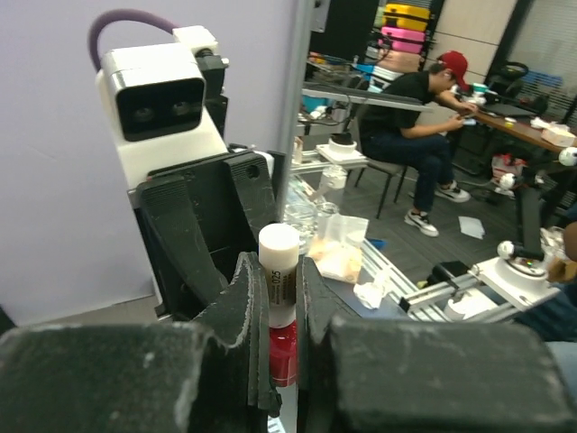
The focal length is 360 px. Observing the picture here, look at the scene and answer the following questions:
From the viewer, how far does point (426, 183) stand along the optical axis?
2.384m

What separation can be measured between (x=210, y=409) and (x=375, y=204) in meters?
3.005

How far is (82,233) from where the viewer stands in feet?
2.189

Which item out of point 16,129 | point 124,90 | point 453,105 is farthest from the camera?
point 453,105

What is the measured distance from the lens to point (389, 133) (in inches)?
91.08

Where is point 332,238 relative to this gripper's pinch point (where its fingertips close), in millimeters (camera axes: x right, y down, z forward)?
(107, 31, 708)

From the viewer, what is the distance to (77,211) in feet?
2.107

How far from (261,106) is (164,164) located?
52.5cm

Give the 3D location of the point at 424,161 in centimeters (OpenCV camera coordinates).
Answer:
(87.3, -37.1, 228.7)

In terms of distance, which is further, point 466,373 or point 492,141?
point 492,141

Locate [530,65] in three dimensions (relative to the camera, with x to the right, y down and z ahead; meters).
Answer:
(2.369, -1.501, 3.435)

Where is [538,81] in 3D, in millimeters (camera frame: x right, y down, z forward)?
(2414, -1323, 3388)

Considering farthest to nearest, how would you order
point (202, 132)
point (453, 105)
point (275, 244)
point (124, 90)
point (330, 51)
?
1. point (453, 105)
2. point (330, 51)
3. point (202, 132)
4. point (124, 90)
5. point (275, 244)

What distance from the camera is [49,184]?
597 millimetres

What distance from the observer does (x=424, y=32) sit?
3891 mm

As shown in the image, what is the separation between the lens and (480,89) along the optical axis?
274.0cm

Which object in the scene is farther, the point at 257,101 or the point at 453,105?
the point at 453,105

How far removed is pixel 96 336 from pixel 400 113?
2.430 m

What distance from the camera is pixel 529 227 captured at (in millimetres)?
832

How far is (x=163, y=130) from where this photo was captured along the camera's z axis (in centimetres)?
18.5

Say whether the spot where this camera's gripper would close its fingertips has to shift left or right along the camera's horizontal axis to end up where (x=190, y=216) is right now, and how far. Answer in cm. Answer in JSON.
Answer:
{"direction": "left", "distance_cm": 4.5}

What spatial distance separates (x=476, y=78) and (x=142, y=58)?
446.4 cm

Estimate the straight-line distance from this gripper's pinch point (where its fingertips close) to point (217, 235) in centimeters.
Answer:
6.2

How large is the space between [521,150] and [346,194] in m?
1.783

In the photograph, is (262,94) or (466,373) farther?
(262,94)

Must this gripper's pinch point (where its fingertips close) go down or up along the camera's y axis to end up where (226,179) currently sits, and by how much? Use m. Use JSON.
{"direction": "up", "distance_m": 0.039}

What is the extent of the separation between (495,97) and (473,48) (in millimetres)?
1398
